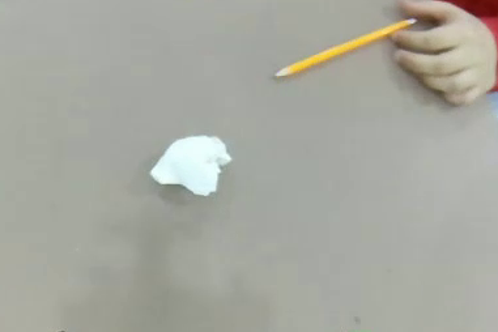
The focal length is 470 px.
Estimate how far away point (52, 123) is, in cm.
37.9
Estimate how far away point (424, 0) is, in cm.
45.4
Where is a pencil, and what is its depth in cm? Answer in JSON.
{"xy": [335, 51], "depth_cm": 41.8}
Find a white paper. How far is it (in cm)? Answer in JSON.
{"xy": [192, 161], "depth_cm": 35.7}
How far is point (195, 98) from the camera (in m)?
0.399
